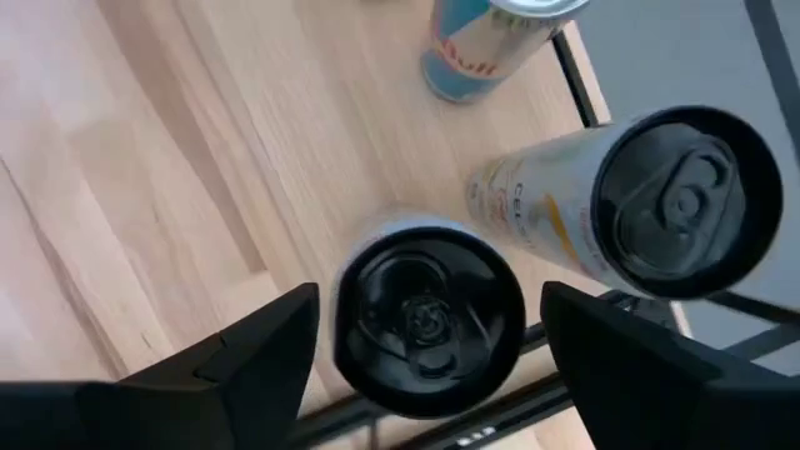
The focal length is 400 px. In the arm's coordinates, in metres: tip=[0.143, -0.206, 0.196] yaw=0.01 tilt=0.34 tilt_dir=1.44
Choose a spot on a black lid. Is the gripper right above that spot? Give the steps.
Black lid: pixel (688, 188)
Going straight down, the gripper lands at: (433, 291)
Offset right in the picture ≈ 0.072 m
Offset up in the picture ≈ 0.029 m
Picture right, in the arm's axes = (cos(yaw), sin(yaw)) = (cos(0.01), sin(0.01)) = (1.000, 0.010)
Picture up, in the arm's axes = (-sin(yaw), cos(yaw)) = (-0.010, 1.000)
Move = offset right × picture right + offset up × picture up = 0.072 × (1.000, 0.010) + 0.029 × (-0.010, 1.000) = (0.072, 0.030) m
Target = tip + move = (0.143, -0.206) + (0.072, 0.030) = (0.215, -0.176) m
Distance to move = √(0.072² + 0.030²) = 0.078 m
Lined up (within 0.02 m)? 0.078 ≥ 0.02, so no
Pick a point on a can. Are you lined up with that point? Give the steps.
Can: pixel (488, 33)
Going straight down, the gripper lands at: (433, 291)
Offset right in the picture ≈ 0.025 m
Offset up in the picture ≈ 0.089 m
Picture right, in the arm's axes = (cos(yaw), sin(yaw)) = (cos(0.01), sin(0.01)) = (1.000, 0.010)
Picture up, in the arm's axes = (-sin(yaw), cos(yaw)) = (-0.010, 1.000)
Move = offset right × picture right + offset up × picture up = 0.025 × (1.000, 0.010) + 0.089 × (-0.010, 1.000) = (0.024, 0.089) m
Target = tip + move = (0.143, -0.206) + (0.024, 0.089) = (0.167, -0.117) m
Distance to move = √(0.024² + 0.089²) = 0.092 m
Lined up (within 0.02 m)? 0.092 ≥ 0.02, so no
